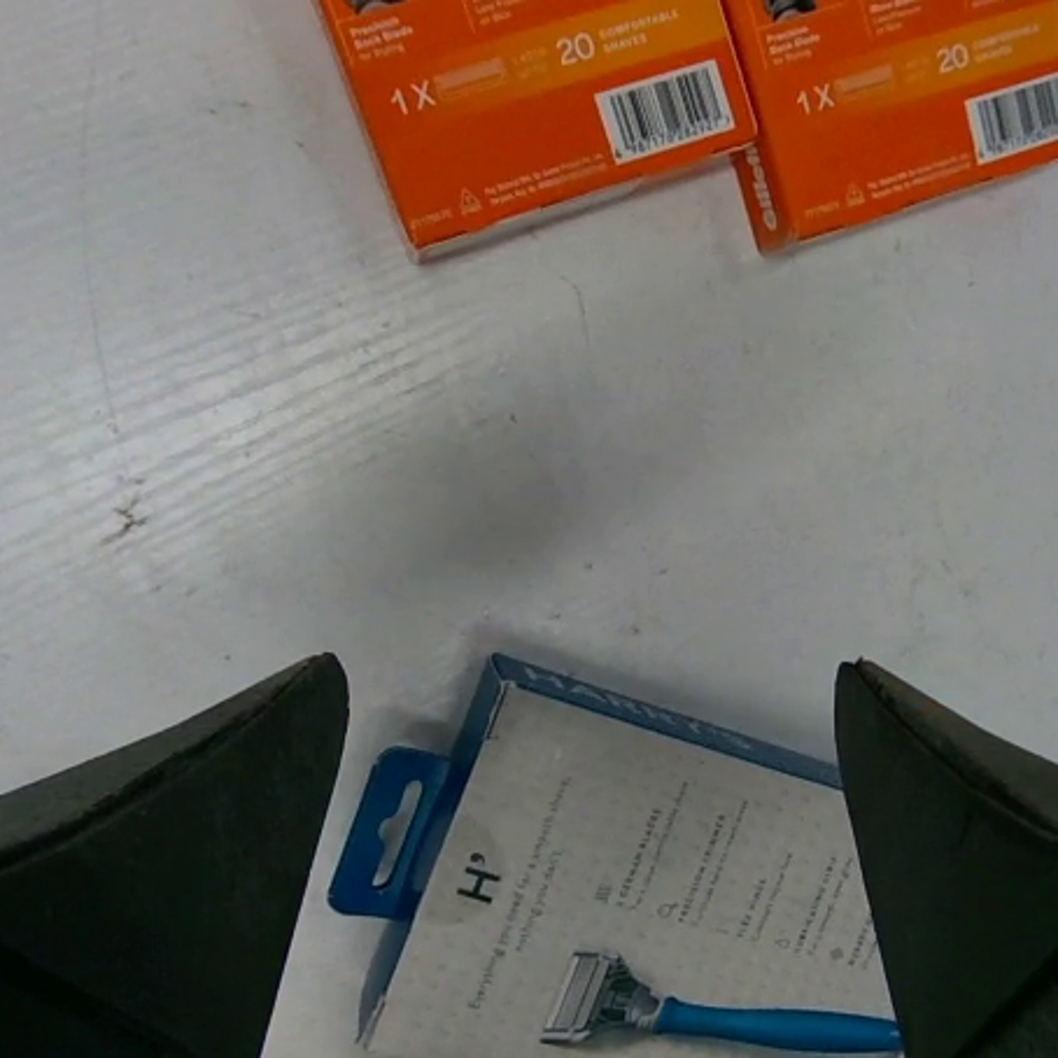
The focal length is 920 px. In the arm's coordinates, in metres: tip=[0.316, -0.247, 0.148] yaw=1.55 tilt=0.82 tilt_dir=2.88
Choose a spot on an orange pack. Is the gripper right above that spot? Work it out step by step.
Orange pack: at (896, 103)
Going straight down, the gripper lands at: (505, 583)
Error right in the image ≈ 0.105 m
Error up in the image ≈ 0.136 m
Image right, in the arm's axes = (cos(yaw), sin(yaw)) = (cos(1.55), sin(1.55)) = (0.021, 1.000)
Image up, in the arm's axes = (-sin(yaw), cos(yaw)) = (-1.000, 0.021)
Move = error right · image right + error up · image up = 0.105 · (0.021, 1.000) + 0.136 · (-1.000, 0.021) = (-0.134, 0.108) m
Goal = tip + move = (0.316, -0.247) + (-0.134, 0.108) = (0.182, -0.139) m
Length of the move = √((-0.134)² + 0.108²) = 0.172 m
Lined up (within 0.02 m)? 0.172 ≥ 0.02, so no
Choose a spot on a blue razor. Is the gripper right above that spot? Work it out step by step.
Blue razor: at (600, 996)
Going straight down, the gripper lands at: (505, 583)
Error right in the image ≈ 0.023 m
Error up in the image ≈ -0.117 m
Image right, in the arm's axes = (cos(yaw), sin(yaw)) = (cos(1.55), sin(1.55)) = (0.021, 1.000)
Image up, in the arm's axes = (-sin(yaw), cos(yaw)) = (-1.000, 0.021)
Move = error right · image right + error up · image up = 0.023 · (0.021, 1.000) + (-0.117) · (-1.000, 0.021) = (0.117, 0.021) m
Goal = tip + move = (0.316, -0.247) + (0.117, 0.021) = (0.433, -0.226) m
Length of the move = √(0.117² + 0.021²) = 0.119 m
Lined up (within 0.02 m)? 0.119 ≥ 0.02, so no
